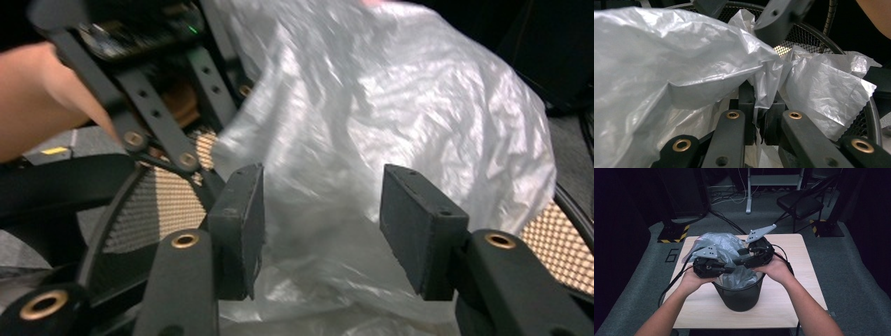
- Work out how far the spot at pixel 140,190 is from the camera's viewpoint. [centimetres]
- 15.5 cm.
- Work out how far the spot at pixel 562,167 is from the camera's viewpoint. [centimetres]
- 131.9 cm.
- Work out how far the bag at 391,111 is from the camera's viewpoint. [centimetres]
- 12.1 cm.
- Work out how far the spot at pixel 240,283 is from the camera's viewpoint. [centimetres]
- 7.3 cm.
